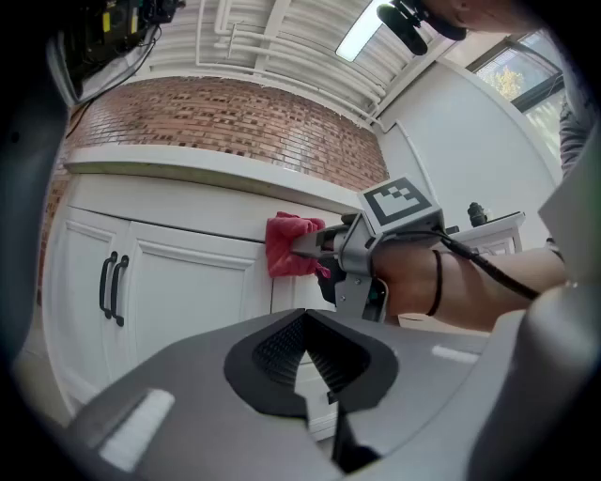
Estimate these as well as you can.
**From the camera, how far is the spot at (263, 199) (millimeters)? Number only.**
272

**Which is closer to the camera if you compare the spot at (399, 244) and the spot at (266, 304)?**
spot at (399, 244)

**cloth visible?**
yes

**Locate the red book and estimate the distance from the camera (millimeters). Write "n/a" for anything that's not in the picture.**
n/a

